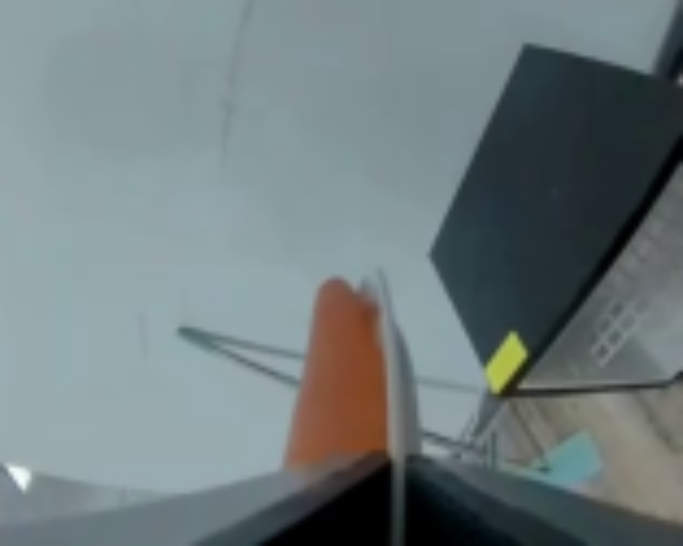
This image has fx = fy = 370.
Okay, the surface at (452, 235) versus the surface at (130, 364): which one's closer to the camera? The surface at (452, 235).
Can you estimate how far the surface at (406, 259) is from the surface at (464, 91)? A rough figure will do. 350mm.
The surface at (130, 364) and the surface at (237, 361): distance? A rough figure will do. 283mm.
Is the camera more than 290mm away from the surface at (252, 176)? Yes.
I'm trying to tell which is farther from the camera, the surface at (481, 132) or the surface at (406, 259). The surface at (406, 259).
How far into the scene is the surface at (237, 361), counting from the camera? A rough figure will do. 783mm.
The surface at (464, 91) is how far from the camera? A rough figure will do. 584mm.
